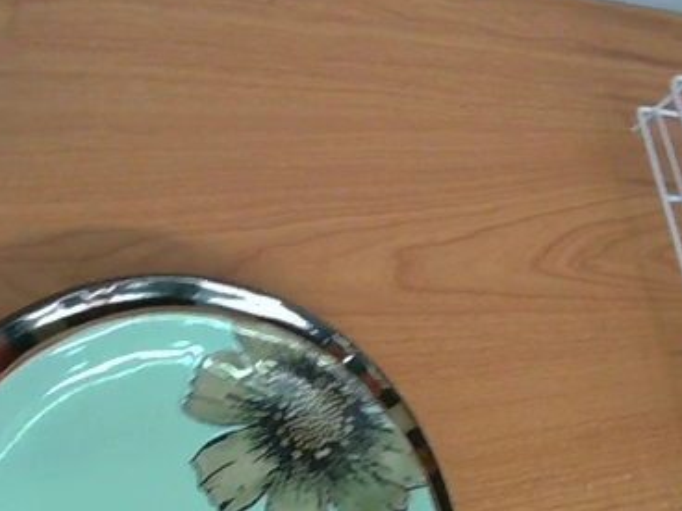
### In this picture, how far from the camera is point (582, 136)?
47.4cm, roughly.

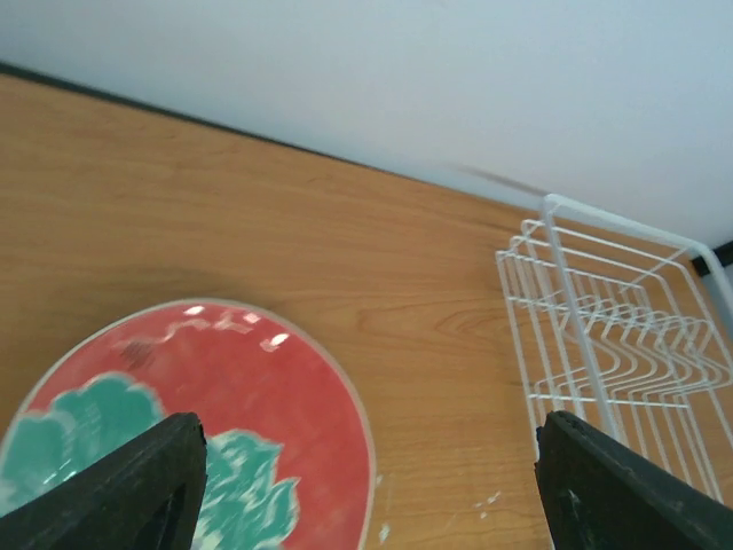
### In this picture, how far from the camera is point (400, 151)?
54.0cm, roughly.

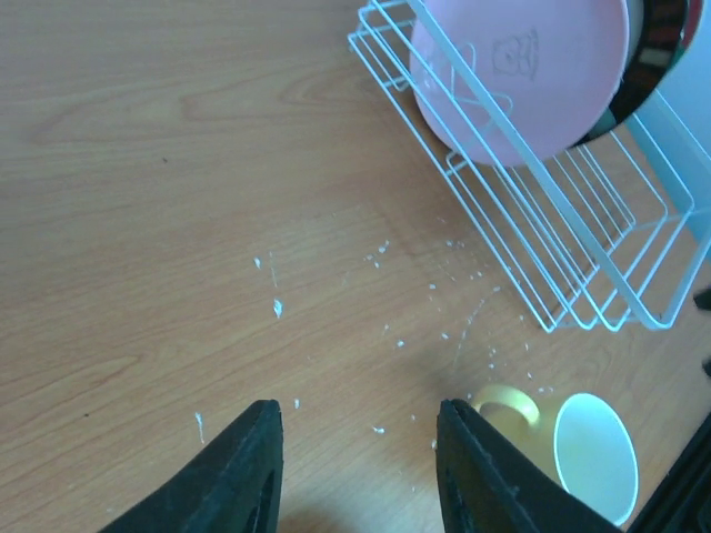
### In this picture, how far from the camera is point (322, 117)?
41.6cm, roughly.

